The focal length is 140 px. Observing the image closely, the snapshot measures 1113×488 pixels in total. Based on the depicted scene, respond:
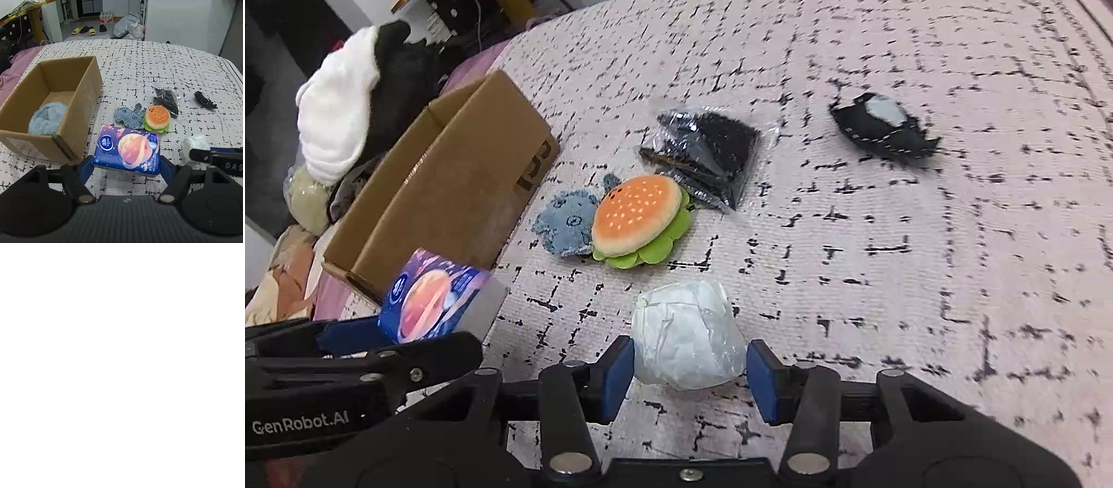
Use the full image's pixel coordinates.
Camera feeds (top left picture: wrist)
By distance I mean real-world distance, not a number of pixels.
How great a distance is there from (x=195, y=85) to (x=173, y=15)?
3.927ft

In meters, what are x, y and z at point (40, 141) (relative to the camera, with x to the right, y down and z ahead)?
(-0.099, 0.023, 0.147)

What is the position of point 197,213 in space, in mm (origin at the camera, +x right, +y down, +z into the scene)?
(32, 39, 43)

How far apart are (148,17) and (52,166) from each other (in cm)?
148.0

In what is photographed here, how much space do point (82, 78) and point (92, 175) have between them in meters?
0.152

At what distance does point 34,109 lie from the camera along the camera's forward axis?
278 mm

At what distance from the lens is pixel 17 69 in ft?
1.509

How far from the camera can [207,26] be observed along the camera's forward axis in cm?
99.2

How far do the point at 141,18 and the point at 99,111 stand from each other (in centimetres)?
157.6

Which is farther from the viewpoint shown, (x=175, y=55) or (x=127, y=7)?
(x=127, y=7)

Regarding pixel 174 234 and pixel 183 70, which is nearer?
pixel 174 234

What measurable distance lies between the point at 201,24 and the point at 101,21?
173.2 centimetres

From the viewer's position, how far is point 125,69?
0.388 m

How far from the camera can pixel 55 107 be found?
0.208 meters

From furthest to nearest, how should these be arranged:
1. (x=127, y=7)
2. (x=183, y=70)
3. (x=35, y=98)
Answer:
(x=127, y=7)
(x=183, y=70)
(x=35, y=98)

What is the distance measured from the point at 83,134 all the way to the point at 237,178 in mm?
309

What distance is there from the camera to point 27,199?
0.161 ft

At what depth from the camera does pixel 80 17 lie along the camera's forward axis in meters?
2.420

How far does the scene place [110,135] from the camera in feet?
0.488

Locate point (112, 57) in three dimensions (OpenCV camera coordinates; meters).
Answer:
(-0.033, -0.218, 0.438)

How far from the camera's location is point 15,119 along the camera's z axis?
21.7cm

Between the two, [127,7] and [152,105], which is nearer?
[152,105]

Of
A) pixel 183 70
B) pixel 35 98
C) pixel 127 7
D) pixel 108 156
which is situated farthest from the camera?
pixel 127 7
